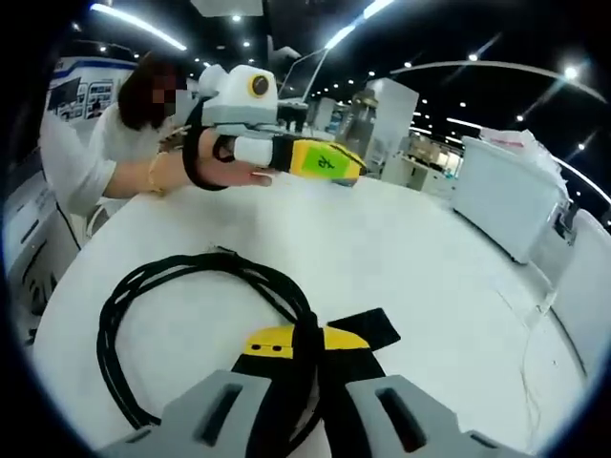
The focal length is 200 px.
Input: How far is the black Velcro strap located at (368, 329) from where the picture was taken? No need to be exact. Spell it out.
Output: fourteen centimetres
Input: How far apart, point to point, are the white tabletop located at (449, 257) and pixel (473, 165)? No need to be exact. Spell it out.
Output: forty-six centimetres
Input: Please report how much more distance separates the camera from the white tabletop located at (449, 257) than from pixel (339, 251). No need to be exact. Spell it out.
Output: five centimetres
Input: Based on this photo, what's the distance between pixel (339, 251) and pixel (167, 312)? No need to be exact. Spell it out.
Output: eighteen centimetres
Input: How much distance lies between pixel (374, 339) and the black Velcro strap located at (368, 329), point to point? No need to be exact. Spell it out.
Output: one centimetre
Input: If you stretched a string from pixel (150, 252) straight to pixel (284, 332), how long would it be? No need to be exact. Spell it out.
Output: sixteen centimetres
